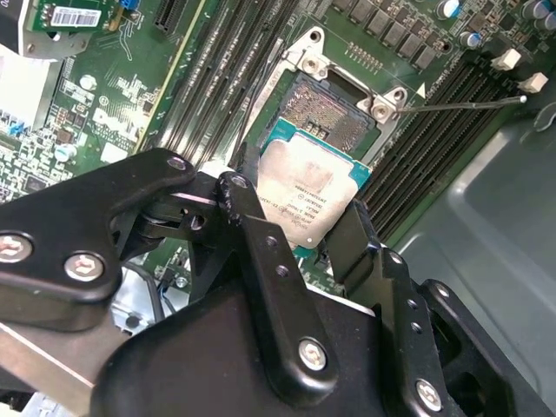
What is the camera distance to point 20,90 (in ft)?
0.593

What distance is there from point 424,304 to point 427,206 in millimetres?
140

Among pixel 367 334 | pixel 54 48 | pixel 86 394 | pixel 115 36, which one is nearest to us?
pixel 86 394

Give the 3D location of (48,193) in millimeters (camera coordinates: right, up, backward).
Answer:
(-47, 3, -70)

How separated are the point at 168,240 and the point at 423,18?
0.201m

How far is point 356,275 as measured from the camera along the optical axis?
0.124 meters

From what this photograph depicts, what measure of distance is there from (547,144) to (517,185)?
0.024m

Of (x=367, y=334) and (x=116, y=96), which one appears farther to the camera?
(x=116, y=96)

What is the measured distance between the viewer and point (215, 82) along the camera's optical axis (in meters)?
0.186

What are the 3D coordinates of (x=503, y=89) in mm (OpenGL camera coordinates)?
(125, 64, -187)

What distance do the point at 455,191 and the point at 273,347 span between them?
0.193 m

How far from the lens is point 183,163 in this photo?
10.6cm

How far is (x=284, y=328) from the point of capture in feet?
0.207

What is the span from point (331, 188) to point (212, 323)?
3.59 inches

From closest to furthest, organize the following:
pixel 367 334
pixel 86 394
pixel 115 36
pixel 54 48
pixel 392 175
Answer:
pixel 86 394
pixel 367 334
pixel 54 48
pixel 115 36
pixel 392 175

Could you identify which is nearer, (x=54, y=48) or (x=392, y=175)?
(x=54, y=48)

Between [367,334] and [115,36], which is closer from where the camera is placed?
[367,334]

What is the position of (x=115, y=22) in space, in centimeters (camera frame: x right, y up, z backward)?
(-7.9, 9.0, -16.5)

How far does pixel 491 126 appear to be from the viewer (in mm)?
201

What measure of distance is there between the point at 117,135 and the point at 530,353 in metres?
0.227

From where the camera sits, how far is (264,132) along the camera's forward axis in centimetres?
19.9

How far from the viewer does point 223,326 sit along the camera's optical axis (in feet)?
0.215

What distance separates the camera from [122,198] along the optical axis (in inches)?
3.15
